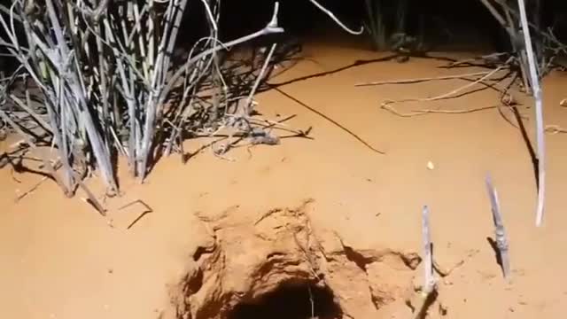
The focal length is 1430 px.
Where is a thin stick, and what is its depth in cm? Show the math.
Pixel: (420, 80)
Edge pixels: (354, 85), (487, 73)
Size in the image = sqrt((487 - 354)^2 + (85 - 73)^2) = 134 px
True size ≈ 13.8 cm
Depth = focal length * true size / size in the image = 1430 * 13.8 / 134 = 147.3 cm
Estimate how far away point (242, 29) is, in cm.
163.4
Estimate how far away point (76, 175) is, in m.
1.358
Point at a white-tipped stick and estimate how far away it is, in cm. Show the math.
Pixel: (499, 229)
Edge pixels: (488, 175), (508, 278)
Size in the image = sqrt((508 - 488)^2 + (278 - 175)^2) = 105 px
True size ≈ 9.3 cm
Depth = focal length * true size / size in the image = 1430 * 9.3 / 105 = 126.7 cm
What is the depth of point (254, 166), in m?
1.375
